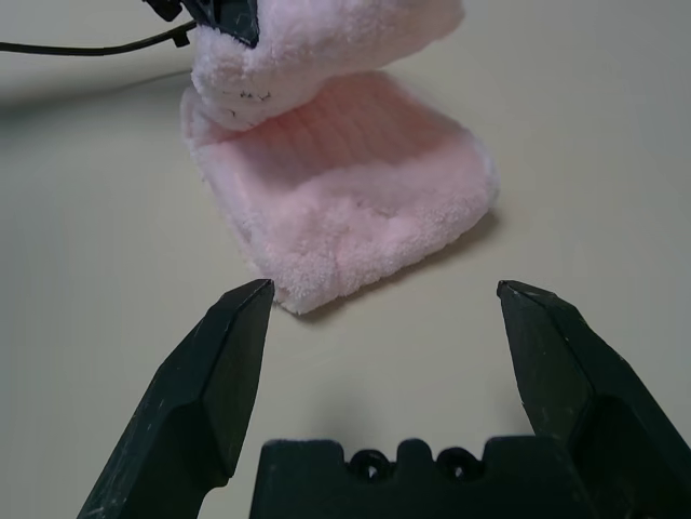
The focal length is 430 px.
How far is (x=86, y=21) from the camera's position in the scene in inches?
16.41

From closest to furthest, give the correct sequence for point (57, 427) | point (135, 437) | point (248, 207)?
point (135, 437)
point (57, 427)
point (248, 207)

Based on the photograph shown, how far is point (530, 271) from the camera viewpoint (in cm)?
21.5

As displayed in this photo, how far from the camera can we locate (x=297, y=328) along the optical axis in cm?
19.2

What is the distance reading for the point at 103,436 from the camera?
0.159 m

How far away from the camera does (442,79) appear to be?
34.6 centimetres

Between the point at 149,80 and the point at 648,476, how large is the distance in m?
0.387

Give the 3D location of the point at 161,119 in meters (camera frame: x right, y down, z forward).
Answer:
(-0.130, -0.102, 0.305)

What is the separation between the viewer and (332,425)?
16.4cm

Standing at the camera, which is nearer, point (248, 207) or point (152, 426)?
point (152, 426)

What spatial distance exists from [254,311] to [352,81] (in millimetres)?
209

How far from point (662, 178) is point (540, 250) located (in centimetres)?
11.7

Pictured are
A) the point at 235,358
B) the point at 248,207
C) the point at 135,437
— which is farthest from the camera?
the point at 248,207

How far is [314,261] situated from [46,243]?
0.488 ft

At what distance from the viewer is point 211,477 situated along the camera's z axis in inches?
3.37

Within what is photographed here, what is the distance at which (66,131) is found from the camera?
0.293 meters

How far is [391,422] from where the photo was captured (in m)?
0.163

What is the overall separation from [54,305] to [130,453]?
0.167 m

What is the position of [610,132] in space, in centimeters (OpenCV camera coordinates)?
(19.2, -9.1, 30.1)

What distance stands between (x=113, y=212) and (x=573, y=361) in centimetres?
24.1

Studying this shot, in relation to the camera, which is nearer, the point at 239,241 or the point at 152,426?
the point at 152,426

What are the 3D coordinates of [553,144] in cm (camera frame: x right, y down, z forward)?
(14.5, -8.0, 29.0)

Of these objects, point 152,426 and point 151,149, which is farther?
point 151,149
